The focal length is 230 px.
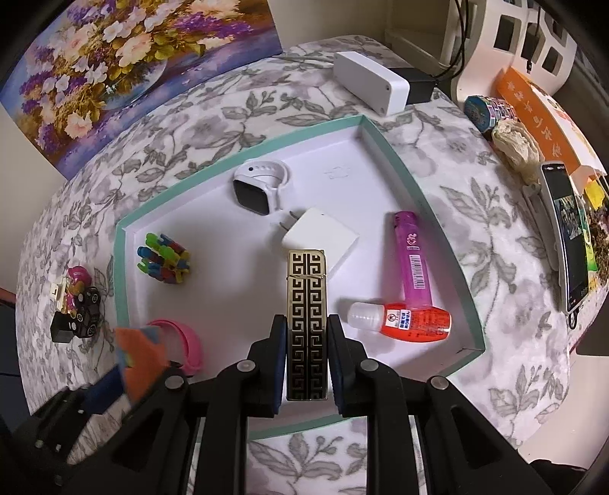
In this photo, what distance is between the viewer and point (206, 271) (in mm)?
197

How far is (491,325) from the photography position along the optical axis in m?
0.15

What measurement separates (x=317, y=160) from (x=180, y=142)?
0.20 meters

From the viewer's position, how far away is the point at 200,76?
0.29 meters

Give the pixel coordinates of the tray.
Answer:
[434,233]

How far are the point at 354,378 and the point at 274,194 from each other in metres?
0.15

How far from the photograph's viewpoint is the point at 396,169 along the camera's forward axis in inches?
7.05

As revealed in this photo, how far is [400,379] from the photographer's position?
68 mm

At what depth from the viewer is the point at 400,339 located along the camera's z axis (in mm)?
147

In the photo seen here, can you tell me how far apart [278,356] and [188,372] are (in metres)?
0.12

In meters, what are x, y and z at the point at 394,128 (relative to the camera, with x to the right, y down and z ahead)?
(0.102, -0.148, 0.215)

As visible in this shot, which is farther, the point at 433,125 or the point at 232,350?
the point at 433,125

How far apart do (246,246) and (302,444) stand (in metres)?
0.18

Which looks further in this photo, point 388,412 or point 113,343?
point 113,343

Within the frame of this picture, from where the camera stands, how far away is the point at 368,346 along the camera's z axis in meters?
0.16

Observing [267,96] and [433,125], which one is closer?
[433,125]

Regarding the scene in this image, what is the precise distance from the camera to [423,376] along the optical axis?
0.15 m

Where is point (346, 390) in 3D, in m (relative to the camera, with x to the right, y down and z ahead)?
(0.015, 0.044, 0.070)
